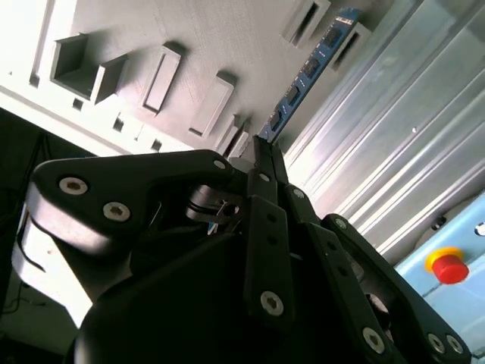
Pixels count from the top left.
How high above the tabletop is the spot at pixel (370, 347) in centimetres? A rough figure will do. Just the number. 22
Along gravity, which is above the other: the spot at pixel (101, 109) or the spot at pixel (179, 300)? spot at pixel (179, 300)
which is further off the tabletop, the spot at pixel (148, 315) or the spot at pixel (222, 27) spot at pixel (148, 315)
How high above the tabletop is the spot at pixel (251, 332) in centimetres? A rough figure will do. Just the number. 22
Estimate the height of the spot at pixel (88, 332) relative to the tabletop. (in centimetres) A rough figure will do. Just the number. 23
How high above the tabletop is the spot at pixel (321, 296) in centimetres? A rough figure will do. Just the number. 20
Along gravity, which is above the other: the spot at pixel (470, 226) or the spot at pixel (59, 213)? spot at pixel (59, 213)
